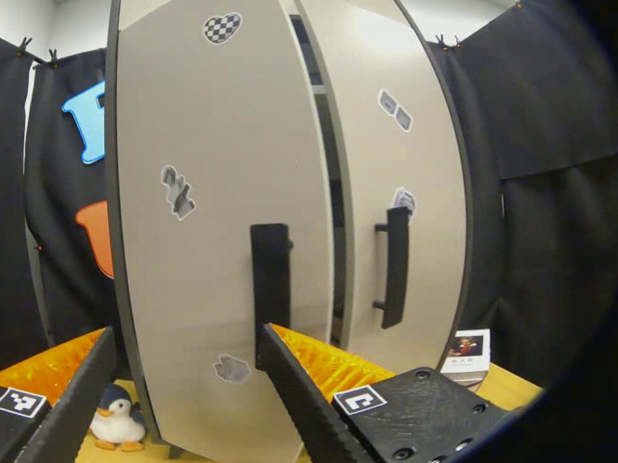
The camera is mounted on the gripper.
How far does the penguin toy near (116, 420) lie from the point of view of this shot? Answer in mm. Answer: 413
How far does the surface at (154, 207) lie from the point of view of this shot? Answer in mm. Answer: 279
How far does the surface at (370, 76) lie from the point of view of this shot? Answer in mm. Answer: 298
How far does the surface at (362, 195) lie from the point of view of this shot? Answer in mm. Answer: 289
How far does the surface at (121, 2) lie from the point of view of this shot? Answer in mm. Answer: 267
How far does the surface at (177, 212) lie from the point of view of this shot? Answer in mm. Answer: 275
